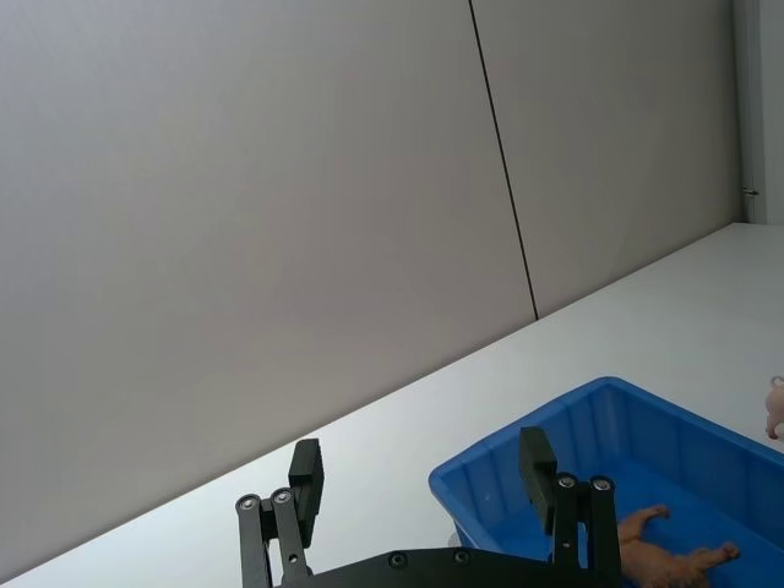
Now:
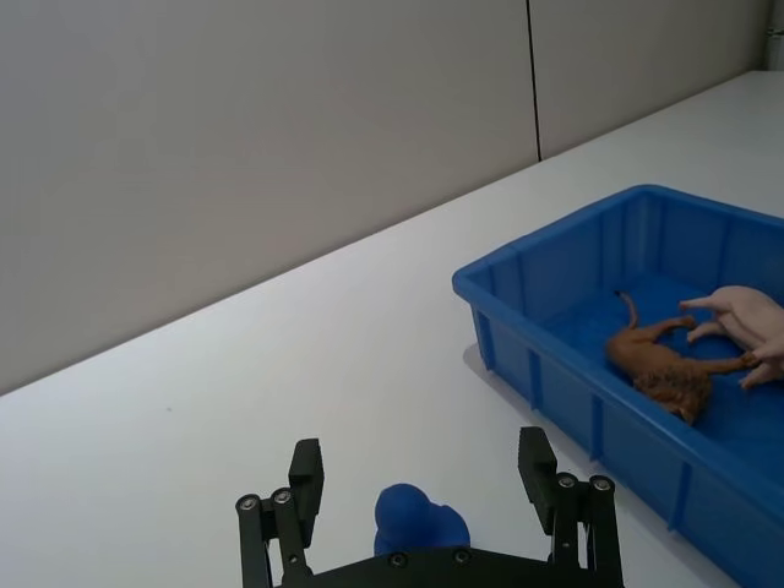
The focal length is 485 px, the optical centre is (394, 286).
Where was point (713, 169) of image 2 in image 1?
[694, 334]
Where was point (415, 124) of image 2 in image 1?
[416, 299]
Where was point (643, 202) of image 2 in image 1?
[607, 393]
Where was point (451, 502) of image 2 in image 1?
out of view
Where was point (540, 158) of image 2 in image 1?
[537, 317]
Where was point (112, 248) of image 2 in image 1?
[147, 424]
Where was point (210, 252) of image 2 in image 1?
[232, 423]
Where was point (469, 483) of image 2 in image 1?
out of view
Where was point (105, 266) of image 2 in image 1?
[140, 441]
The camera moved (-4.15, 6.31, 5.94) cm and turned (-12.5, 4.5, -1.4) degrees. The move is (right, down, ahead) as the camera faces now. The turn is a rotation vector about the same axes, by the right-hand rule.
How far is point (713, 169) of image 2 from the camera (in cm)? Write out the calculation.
Same point in image 1: (694, 334)
Lens distortion: small
With the camera's turn undone = (694, 334) rotated by (12.5, -4.5, 1.4) degrees = (644, 235)
Disparity in x = 644 - 713 = -69 px
Pixels from centre = 644 - 394 = 250 px
Depth = (focal length * move right - pixels from centre * move ahead) / disparity = (485 * (-4.15) - 250 * 5.94) / (-69) = (-2012.75 - 1485) / (-69) = -3497.75 / (-69) = 50.7 cm
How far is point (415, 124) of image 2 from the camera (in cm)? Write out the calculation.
Same point in image 1: (416, 299)
Lens distortion: small
With the camera's turn undone = (416, 299) rotated by (12.5, -4.5, 1.4) degrees = (379, 192)
Disparity in y = 192 - 124 = 68 px
Pixels from centre = 192 - 286 = -94 px
Depth = (focal length * move down - pixels from centre * move ahead) / disparity = (485 * 6.31 - (-94) * 5.94) / 68 = (3060.35 - (-558.36)) / 68 = 3618.71 / 68 = 53.2 cm
